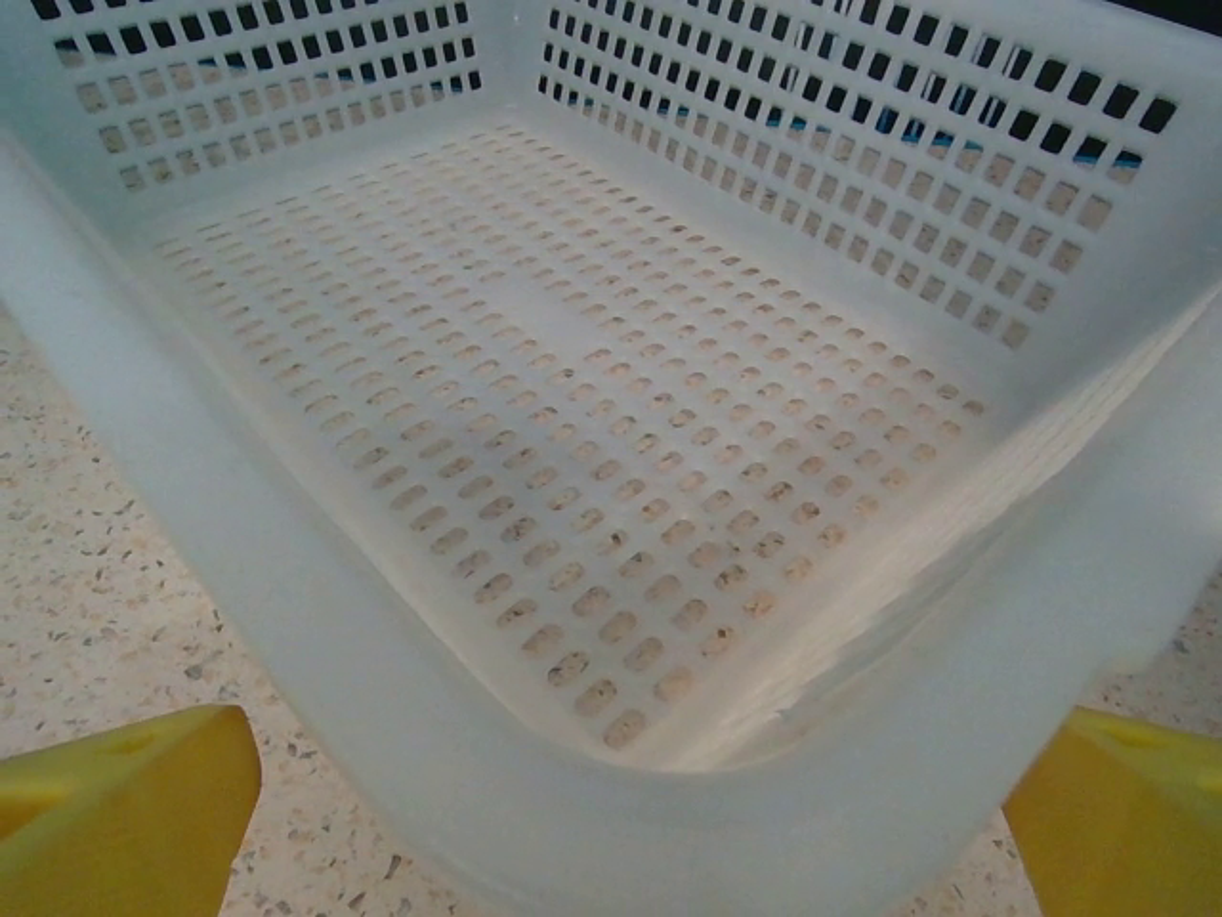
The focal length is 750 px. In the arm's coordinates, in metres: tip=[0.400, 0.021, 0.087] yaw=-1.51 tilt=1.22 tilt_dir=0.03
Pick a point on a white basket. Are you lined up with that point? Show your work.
White basket: pixel (575, 383)
Where the gripper would land if lowered vertically: (594, 902)
Error right in the picture ≈ -0.009 m
Error up in the picture ≈ 0.145 m
Picture right, in the arm's axes = (cos(yaw), sin(yaw)) = (cos(-1.51), sin(-1.51)) = (0.061, -0.998)
Picture up, in the arm's axes = (-sin(yaw), cos(yaw)) = (0.998, 0.061)
Move = error right × picture right + error up × picture up = -0.009 × (0.061, -0.998) + 0.145 × (0.998, 0.061) = (0.144, 0.018) m
New position = tip + move = (0.400, 0.021) + (0.144, 0.018) = (0.544, 0.039) m
Distance to move = √(0.144² + 0.018²) = 0.145 m
Lined up (within 0.02 m)? 0.145 ≥ 0.02, so no
